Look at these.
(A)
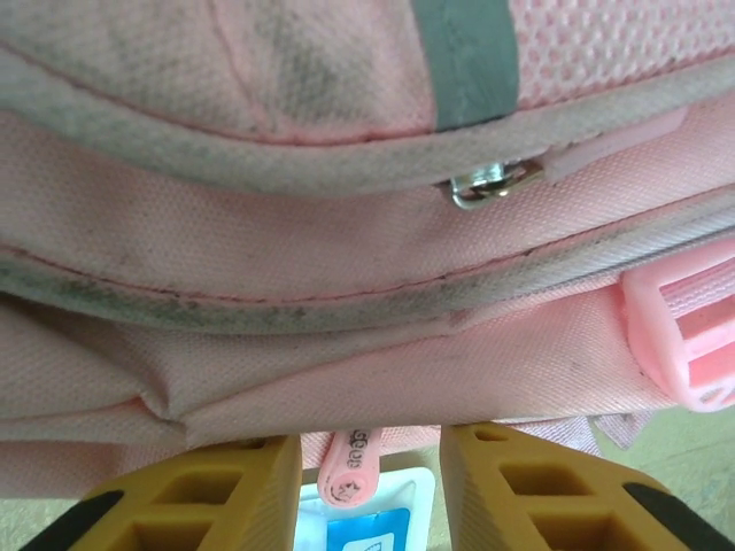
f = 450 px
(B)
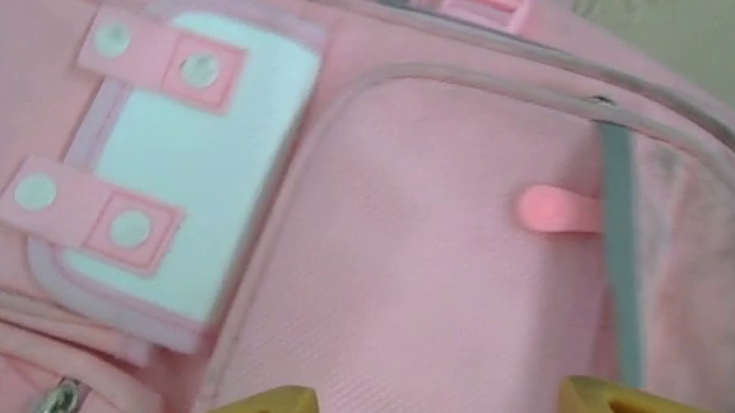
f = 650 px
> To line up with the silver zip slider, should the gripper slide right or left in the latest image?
Left
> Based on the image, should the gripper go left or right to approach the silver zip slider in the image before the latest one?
Right
